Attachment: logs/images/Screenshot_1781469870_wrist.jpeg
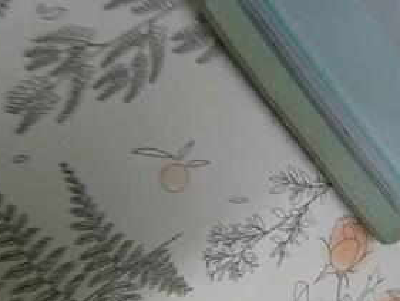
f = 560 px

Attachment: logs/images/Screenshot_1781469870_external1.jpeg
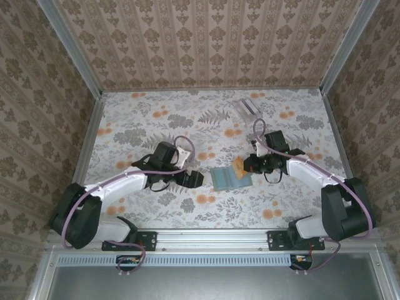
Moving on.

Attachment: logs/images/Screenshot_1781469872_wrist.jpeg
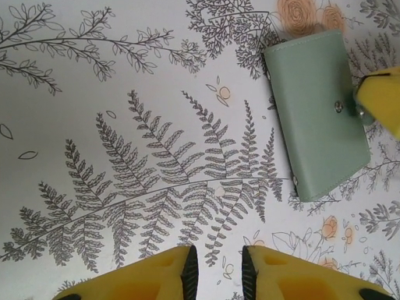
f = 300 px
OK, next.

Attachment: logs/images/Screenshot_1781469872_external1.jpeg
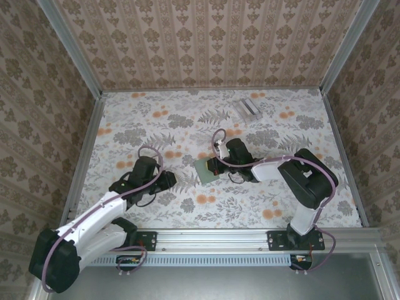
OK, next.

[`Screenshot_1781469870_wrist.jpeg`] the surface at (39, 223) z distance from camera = 0.15 m
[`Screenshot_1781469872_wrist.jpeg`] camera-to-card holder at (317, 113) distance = 0.20 m
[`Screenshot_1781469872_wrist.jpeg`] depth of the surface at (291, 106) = 0.19 m
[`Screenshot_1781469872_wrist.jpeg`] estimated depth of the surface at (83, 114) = 0.14 m
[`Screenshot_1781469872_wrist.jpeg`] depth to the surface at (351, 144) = 0.22 m
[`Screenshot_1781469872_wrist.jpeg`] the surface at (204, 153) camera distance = 0.17 m
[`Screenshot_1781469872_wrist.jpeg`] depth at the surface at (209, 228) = 0.17 m
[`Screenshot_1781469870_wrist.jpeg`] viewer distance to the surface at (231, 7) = 0.17 m
